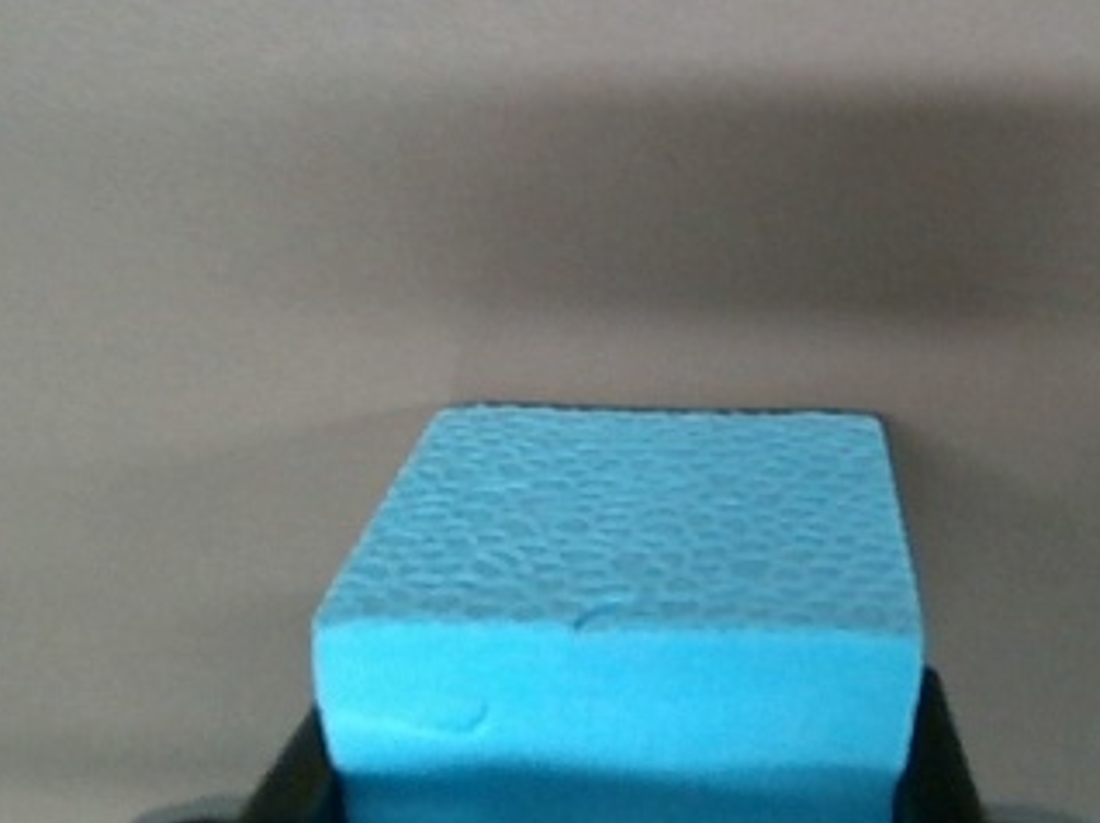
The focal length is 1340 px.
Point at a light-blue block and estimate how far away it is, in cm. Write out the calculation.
Position in the image: (613, 641)
Endpoints: (330, 738), (908, 738)
Size in pixels = 908 − 330 = 578 px
Physical size ≈ 5.7 cm
Depth = focal length × physical size / size in pixels = 1340 × 5.7 / 578 = 13.2 cm
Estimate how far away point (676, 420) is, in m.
0.182
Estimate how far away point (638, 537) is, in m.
0.147
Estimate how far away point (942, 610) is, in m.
0.193
